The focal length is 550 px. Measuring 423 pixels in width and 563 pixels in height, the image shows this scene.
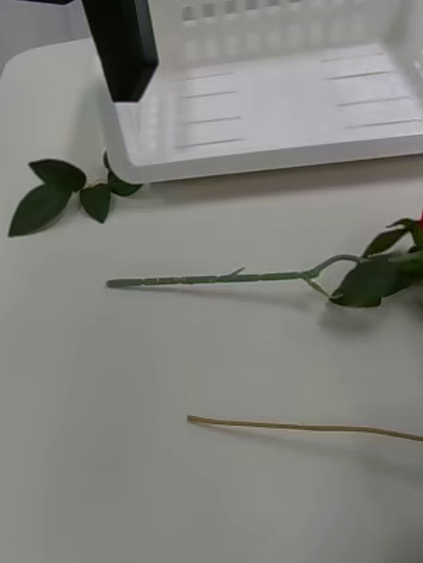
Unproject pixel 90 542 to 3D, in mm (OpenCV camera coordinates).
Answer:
(-72, 156, 312)

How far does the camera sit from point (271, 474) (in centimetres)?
33.8

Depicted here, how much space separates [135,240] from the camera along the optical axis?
0.510 meters

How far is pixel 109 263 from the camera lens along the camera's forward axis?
1.605ft

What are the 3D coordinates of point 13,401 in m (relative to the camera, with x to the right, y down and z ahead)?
(-0.146, 0.088, 0.390)

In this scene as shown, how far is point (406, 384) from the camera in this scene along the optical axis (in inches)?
14.92

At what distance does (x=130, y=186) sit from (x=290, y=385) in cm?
28.1

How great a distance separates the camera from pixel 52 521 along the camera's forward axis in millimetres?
323

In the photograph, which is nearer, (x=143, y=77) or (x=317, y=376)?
(x=143, y=77)

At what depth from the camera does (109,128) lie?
20.19 inches

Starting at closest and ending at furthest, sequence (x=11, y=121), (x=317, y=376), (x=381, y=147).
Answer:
(x=317, y=376) < (x=381, y=147) < (x=11, y=121)

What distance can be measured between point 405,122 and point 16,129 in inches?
17.71

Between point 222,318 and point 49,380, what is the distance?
141mm

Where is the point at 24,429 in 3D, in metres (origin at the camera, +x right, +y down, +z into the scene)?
(-0.132, 0.104, 0.372)

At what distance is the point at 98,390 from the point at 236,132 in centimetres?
34.2

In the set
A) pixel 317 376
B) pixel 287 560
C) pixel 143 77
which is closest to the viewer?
pixel 143 77

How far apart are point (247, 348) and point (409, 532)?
161 millimetres

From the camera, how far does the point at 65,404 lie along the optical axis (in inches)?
15.17

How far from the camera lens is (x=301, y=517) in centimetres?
31.8

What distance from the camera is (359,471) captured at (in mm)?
336

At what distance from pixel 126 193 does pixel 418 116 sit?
0.308m

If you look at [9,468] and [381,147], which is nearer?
[9,468]

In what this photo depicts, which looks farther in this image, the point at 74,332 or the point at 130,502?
the point at 74,332
